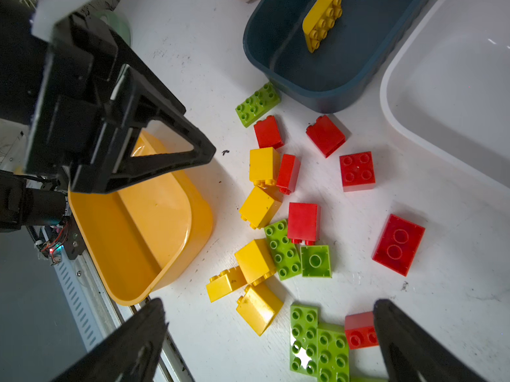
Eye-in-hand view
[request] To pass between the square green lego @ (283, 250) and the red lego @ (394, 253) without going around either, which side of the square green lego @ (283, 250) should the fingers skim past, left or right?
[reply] Right
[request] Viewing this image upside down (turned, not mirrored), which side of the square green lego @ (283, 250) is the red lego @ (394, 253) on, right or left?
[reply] Left
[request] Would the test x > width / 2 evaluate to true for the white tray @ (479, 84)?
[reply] Yes
